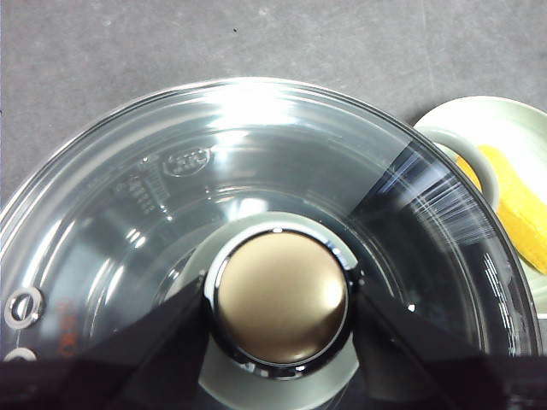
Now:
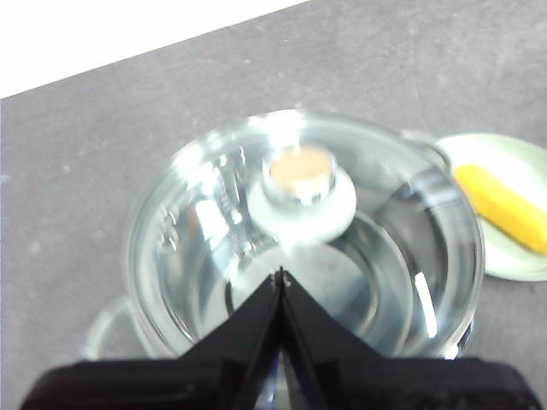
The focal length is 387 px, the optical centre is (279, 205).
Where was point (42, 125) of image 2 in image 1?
out of view
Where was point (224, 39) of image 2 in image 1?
out of view
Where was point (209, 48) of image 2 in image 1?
out of view
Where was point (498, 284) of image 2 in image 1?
hidden
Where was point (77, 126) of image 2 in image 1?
out of view
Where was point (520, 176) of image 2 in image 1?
[534, 159]
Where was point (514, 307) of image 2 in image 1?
hidden
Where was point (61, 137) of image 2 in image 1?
out of view
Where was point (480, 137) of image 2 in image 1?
[498, 100]
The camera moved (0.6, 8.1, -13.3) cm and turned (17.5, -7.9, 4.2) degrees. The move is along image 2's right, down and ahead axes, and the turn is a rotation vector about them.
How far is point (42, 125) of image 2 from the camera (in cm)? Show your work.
In image 1: out of view, so can't triangulate
Estimated depth ≈ 58.8 cm
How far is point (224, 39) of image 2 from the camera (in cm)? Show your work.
In image 1: out of view, so can't triangulate
Estimated depth ≈ 72.9 cm
